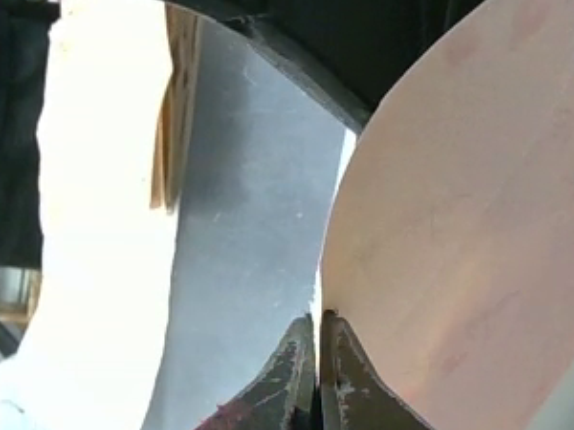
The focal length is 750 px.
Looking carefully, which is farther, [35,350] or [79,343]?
[35,350]

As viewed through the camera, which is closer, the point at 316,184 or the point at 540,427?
the point at 540,427

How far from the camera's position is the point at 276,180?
43.4 centimetres

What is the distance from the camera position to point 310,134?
411mm

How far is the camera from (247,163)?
462 millimetres

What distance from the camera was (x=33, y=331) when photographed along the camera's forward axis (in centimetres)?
71.9

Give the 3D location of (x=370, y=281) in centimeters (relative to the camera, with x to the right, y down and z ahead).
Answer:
(1.7, 1.4, 15.1)

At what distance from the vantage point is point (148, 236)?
0.555m

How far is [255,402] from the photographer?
0.349 ft

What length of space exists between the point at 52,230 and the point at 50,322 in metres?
0.084

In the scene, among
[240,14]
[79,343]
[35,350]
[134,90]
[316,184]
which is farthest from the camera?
[35,350]

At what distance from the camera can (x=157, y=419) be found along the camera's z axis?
1.713 feet

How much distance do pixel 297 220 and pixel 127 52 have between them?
8.46 inches

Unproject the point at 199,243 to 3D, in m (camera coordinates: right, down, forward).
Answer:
(-0.057, 0.019, 0.501)

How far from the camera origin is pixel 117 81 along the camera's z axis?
558 millimetres

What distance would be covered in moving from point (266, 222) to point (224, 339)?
80 millimetres

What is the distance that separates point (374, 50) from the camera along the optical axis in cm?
12.7

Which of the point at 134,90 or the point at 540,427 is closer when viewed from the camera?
the point at 540,427

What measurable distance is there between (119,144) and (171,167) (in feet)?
0.203

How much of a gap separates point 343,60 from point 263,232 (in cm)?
31.7

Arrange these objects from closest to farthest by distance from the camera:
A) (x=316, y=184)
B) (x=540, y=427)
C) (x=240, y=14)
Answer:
1. (x=240, y=14)
2. (x=540, y=427)
3. (x=316, y=184)

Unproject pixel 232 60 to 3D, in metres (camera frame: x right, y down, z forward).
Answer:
(-0.034, -0.100, 0.491)

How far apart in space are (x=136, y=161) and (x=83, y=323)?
0.191 metres
